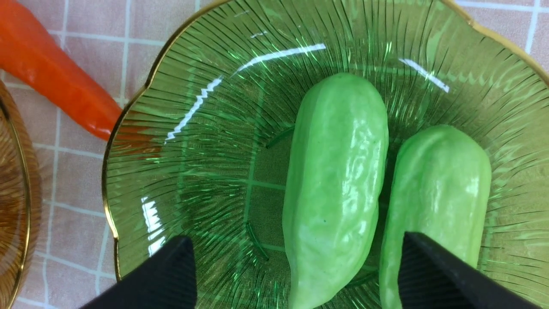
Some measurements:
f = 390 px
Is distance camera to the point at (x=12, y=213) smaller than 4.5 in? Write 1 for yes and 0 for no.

0

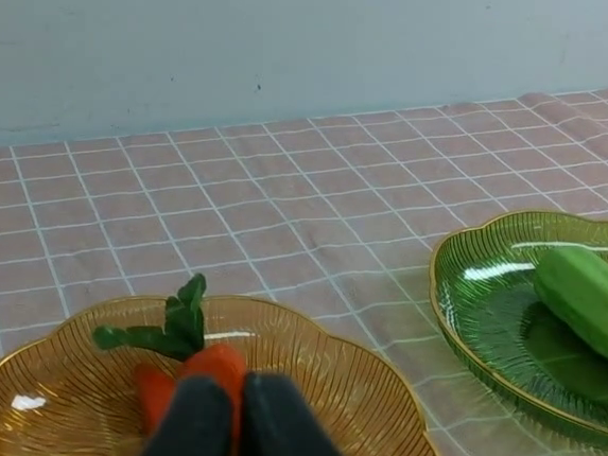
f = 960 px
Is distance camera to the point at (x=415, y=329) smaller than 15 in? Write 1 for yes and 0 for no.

0

